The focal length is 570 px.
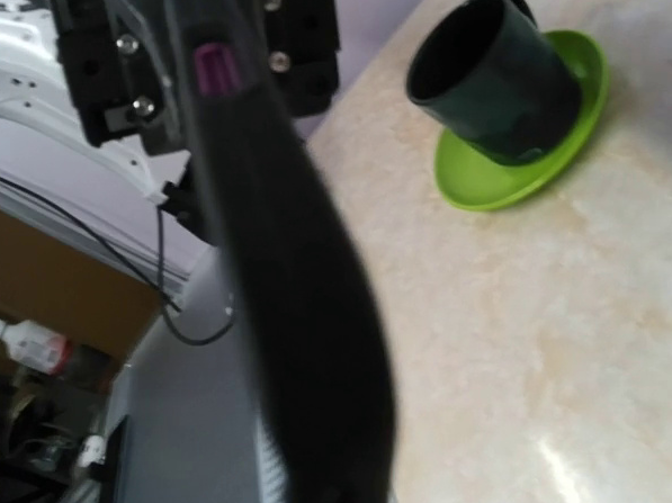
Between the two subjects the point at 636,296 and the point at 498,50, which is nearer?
the point at 636,296

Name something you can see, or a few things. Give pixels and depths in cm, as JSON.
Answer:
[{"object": "blurred dark bar", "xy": [287, 279], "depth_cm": 4.6}, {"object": "dark cup", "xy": [501, 77], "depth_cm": 31.2}]

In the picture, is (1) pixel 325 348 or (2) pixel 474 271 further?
(2) pixel 474 271

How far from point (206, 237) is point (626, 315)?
40.1 centimetres

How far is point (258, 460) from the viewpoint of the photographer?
467mm

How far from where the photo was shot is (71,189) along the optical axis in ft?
2.52

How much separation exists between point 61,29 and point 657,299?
0.28 m

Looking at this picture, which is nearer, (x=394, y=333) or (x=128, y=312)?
(x=394, y=333)

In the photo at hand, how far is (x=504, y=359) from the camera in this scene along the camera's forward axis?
0.32 m

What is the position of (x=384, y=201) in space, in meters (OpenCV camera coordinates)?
(0.043, -0.044, 0.507)

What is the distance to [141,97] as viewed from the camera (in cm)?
17.7

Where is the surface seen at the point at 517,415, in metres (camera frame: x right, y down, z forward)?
(0.096, 0.087, 0.290)

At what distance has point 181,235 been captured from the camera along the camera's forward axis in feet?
2.76

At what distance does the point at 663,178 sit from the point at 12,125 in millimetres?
751

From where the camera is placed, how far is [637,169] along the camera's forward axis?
11.69 inches

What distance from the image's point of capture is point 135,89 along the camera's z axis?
0.18 m

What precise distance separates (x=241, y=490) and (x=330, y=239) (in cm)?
47.2

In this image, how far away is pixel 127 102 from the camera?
0.20 m
